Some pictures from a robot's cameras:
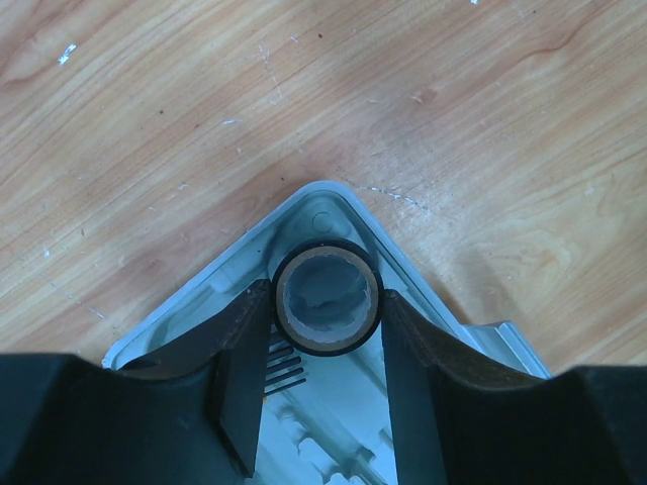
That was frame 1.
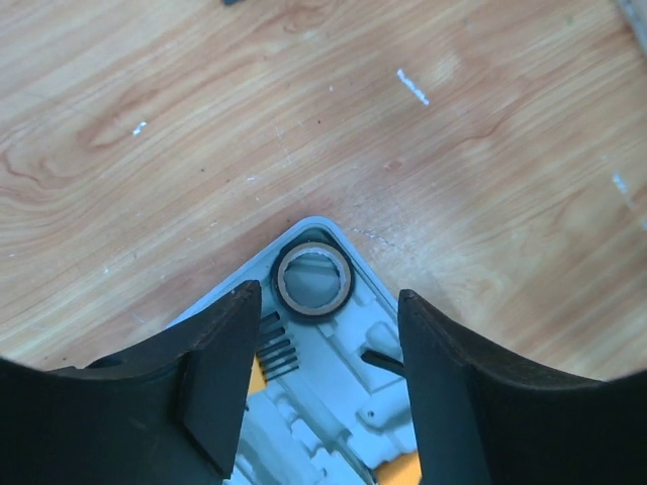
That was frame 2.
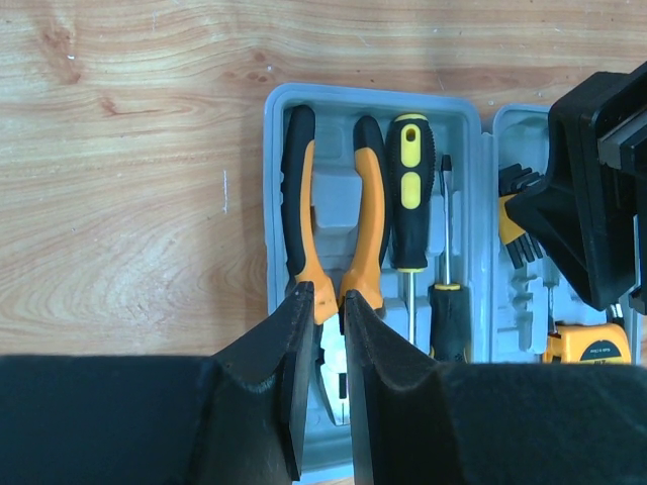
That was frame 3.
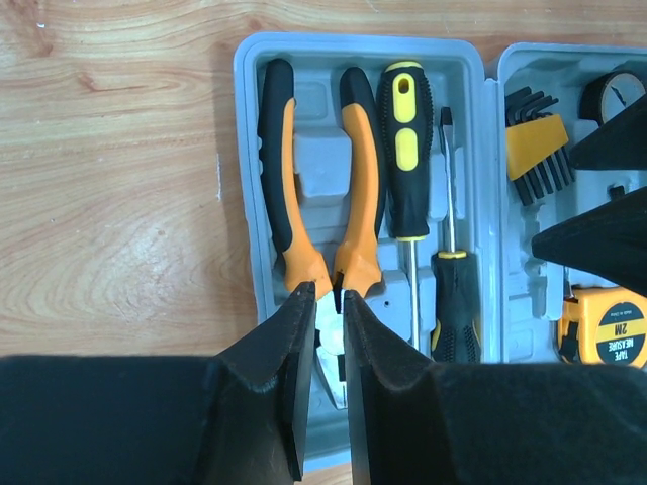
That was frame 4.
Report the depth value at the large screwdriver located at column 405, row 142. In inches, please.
roughly 7 inches
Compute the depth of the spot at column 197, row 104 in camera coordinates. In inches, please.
roughly 7 inches
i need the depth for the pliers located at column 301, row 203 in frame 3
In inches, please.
roughly 8 inches
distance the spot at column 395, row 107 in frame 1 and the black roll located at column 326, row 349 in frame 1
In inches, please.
roughly 4 inches
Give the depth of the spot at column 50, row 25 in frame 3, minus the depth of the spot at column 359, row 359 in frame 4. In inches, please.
4 inches
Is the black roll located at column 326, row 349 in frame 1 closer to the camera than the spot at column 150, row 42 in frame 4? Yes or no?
yes
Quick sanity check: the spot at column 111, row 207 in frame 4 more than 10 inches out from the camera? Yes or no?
no
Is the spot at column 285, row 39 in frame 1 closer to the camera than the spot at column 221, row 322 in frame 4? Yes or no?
yes
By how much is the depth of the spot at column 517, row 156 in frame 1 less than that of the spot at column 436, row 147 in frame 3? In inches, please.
2 inches
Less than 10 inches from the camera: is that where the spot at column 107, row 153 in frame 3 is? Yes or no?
yes
